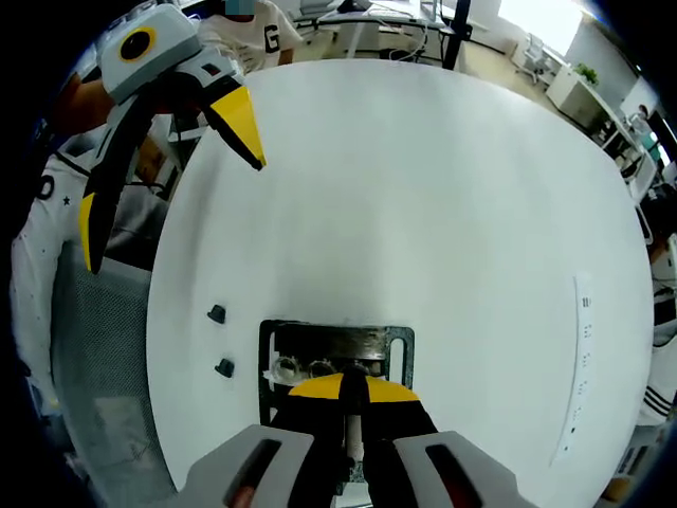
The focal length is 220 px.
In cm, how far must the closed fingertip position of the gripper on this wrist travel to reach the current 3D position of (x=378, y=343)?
2.8

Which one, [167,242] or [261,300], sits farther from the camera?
[167,242]

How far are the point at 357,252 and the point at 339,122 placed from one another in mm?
192

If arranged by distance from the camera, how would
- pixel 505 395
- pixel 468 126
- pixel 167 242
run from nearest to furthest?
pixel 505 395
pixel 167 242
pixel 468 126

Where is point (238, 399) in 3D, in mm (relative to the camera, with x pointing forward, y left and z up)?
(178, 111, -132)

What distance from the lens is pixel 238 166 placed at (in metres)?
0.247

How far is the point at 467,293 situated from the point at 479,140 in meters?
0.234

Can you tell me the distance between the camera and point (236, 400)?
178 millimetres

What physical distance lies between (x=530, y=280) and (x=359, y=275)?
202mm

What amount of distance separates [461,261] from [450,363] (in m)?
0.101

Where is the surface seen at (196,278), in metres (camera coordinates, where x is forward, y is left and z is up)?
(0.211, 0.171, -0.012)

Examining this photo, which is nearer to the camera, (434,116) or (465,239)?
(465,239)

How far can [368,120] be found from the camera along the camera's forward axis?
0.260 meters

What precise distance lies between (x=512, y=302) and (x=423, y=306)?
10.8 cm

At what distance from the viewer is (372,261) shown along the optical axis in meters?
0.210

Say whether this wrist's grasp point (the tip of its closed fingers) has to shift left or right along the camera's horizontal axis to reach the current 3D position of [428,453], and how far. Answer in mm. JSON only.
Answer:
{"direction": "right", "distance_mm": 20}

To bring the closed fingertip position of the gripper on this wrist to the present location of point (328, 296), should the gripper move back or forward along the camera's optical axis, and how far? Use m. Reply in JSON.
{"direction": "forward", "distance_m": 0.077}

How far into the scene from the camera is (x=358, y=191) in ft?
0.753

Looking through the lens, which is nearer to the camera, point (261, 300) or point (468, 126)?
point (261, 300)

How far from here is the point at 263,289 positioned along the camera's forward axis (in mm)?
206

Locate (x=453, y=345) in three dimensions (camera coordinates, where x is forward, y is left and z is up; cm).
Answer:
(18.7, -9.9, -7.3)

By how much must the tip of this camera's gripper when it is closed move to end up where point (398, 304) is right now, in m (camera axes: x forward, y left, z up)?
(0.073, -0.041, 0.029)

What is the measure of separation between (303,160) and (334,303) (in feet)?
0.564

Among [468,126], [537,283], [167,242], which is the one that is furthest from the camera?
[468,126]

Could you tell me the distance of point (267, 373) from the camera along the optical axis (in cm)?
14.8

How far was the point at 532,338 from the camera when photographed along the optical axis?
18.2cm

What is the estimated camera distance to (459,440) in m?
0.046
